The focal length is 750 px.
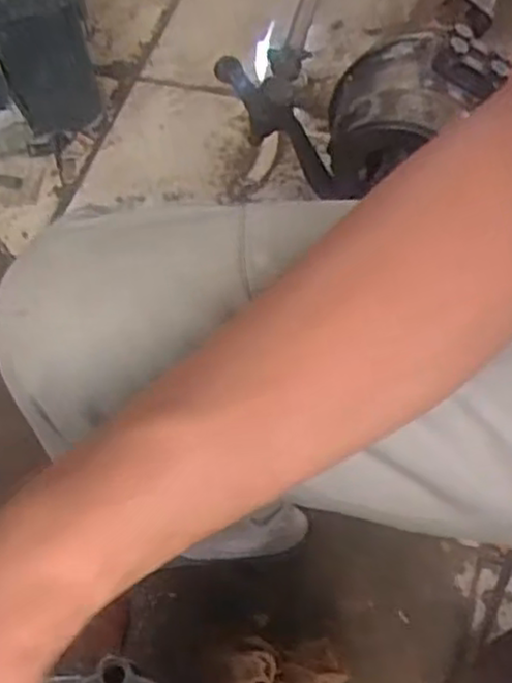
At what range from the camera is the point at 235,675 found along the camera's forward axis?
60.2 centimetres

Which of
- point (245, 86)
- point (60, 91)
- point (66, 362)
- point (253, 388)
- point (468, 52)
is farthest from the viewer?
point (60, 91)

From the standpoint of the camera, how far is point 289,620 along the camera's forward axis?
68.7 centimetres

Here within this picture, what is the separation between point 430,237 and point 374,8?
104.5cm

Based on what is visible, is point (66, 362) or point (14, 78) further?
point (14, 78)

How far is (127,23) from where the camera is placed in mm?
1185

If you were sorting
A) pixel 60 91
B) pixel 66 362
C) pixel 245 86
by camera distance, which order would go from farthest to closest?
pixel 60 91 → pixel 245 86 → pixel 66 362

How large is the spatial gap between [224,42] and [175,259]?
1.027m

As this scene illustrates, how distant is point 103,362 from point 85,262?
4.3 cm

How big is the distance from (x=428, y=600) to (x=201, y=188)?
59.7cm

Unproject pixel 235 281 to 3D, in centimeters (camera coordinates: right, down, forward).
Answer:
(-0.9, -2.4, 31.3)

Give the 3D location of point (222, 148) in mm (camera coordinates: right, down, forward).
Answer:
(-47, -262, 1065)

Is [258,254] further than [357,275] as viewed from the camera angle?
Yes

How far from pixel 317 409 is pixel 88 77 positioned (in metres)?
0.884

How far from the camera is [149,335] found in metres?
0.305

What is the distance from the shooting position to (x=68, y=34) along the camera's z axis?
948 mm

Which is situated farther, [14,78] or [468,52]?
[14,78]

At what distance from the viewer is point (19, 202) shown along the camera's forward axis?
3.298 feet

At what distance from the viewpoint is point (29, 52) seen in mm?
935

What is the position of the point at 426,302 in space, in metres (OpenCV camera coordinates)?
(0.058, -0.013, 0.265)

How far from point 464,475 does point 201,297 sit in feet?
0.527

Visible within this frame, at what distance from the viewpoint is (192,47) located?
115.2 centimetres

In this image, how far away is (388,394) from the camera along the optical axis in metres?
0.266
